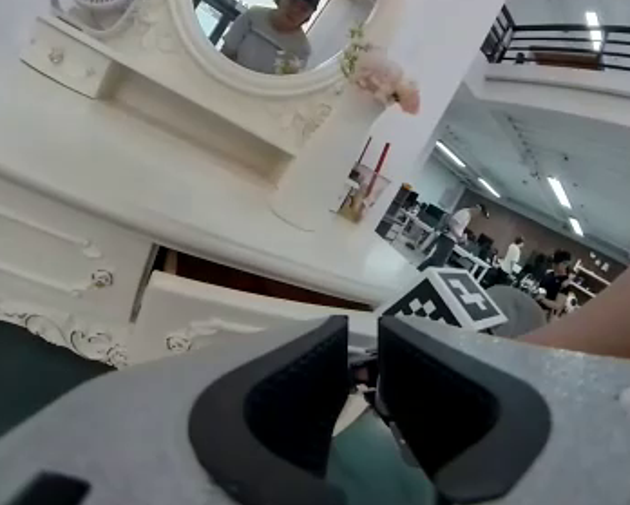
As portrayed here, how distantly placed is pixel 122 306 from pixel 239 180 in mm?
283

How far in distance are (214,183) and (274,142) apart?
0.179 metres

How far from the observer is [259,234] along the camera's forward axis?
0.341 metres

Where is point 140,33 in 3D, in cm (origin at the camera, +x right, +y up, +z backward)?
(-37.3, 40.2, -39.9)

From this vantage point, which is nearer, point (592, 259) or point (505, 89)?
point (505, 89)

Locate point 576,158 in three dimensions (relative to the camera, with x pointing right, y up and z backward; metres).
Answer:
(3.553, 1.104, -2.550)

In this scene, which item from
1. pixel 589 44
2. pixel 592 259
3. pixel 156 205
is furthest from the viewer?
pixel 592 259

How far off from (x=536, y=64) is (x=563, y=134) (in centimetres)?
98.0

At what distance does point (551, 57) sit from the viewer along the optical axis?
187.7cm

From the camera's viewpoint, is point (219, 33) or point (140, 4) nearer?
point (140, 4)

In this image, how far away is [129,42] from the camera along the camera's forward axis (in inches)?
15.71

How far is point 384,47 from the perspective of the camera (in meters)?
0.567

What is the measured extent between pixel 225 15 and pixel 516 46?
12.892ft

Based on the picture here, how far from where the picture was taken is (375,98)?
0.353 metres

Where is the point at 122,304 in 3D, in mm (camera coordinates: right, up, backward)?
(-213, -66, -289)

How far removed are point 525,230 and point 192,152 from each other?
567.1 cm

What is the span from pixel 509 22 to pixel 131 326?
442.5 cm

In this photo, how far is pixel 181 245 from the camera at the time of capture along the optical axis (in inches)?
10.52

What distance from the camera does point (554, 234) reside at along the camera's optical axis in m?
3.966

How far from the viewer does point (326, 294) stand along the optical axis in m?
0.365

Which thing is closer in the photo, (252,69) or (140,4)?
(140,4)

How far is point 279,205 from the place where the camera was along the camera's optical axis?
1.374 ft

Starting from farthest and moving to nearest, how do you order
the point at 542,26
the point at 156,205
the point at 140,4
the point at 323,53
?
the point at 542,26 > the point at 323,53 > the point at 140,4 > the point at 156,205
